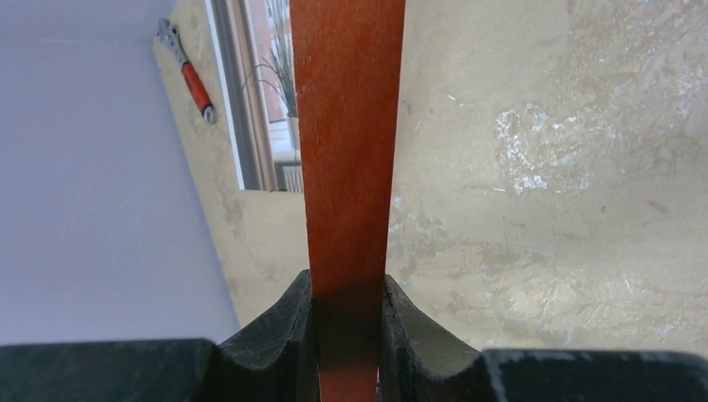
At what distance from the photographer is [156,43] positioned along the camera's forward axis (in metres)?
0.893

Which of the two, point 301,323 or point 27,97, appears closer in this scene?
point 301,323

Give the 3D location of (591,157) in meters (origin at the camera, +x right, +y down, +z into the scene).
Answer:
(0.186, -0.034, 0.321)

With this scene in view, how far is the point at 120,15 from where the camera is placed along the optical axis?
78.8 cm

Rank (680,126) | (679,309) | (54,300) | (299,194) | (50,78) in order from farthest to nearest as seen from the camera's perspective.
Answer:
(50,78) > (54,300) > (299,194) > (679,309) > (680,126)

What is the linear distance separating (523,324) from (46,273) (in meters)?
0.784

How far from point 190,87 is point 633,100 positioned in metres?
0.716

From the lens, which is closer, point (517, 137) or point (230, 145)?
point (517, 137)

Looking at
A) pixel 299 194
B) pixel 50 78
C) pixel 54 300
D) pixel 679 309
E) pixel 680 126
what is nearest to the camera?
pixel 680 126

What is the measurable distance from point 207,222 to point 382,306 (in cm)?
86.3

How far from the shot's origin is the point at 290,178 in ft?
2.033

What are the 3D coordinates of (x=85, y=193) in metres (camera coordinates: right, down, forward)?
(-0.514, -0.015, 0.787)

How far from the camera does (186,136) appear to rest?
88.2 centimetres

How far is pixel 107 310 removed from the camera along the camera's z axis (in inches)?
30.40

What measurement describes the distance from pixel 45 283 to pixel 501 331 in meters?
0.762

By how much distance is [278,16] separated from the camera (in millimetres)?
556

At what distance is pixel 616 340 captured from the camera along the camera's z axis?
0.338m

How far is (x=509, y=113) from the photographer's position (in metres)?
0.362

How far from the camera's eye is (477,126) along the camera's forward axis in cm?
38.6

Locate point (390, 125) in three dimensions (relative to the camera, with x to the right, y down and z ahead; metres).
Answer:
(0.008, -0.016, 0.088)

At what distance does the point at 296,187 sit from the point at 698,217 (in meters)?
0.469

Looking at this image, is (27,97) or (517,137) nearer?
(517,137)

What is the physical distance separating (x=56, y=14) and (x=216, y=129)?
1.101ft
